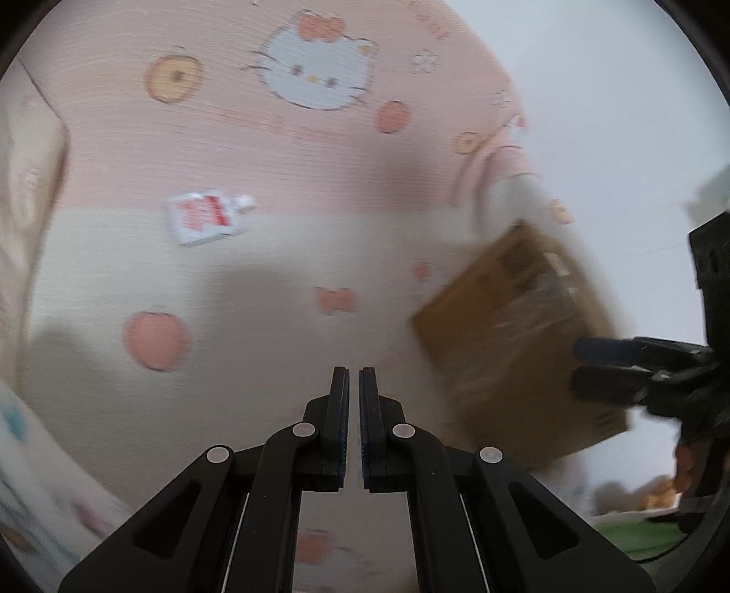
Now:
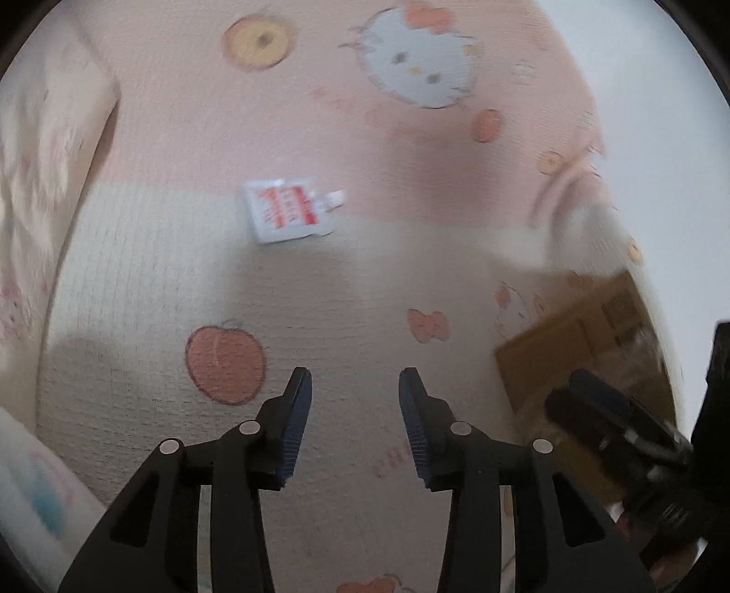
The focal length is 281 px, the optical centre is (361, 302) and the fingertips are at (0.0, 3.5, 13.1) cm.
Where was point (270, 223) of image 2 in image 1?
[188, 229]
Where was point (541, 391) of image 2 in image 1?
[459, 348]
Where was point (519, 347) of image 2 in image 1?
[432, 311]
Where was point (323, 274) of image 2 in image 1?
[234, 265]
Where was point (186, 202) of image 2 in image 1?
[123, 218]
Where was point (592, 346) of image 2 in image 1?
[499, 298]
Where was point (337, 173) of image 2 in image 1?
[248, 180]
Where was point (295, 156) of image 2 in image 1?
[211, 170]
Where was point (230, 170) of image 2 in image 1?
[158, 189]
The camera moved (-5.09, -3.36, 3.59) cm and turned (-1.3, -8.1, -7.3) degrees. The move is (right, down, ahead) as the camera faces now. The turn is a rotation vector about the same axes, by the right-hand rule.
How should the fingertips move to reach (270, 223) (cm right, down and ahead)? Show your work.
In image 1: (188, 229)
Lens distortion: too large to triangulate
Estimated depth ≈ 23.3 cm
Right of the camera ≈ -8.1 cm
Down from the camera ≈ -7.0 cm
Offset = (right, down, depth) − fingertips = (-8.1, -7.0, 23.3) − (0.0, 3.5, 13.1) = (-8.1, -10.5, 10.2) cm
If I closed now, would that point be between the fingertips? no
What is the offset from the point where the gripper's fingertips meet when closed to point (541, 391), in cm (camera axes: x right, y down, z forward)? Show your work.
In image 1: (459, 348)
Lens distortion: too large to triangulate
Estimated depth ≈ 25.1 cm
Right of the camera ≈ 19.8 cm
Down from the camera ≈ 9.7 cm
Offset = (right, down, depth) − fingertips = (19.8, 9.7, 25.1) − (0.0, 3.5, 13.1) = (19.8, 6.2, 12.0) cm
If I closed now, would that point be between the fingertips? no
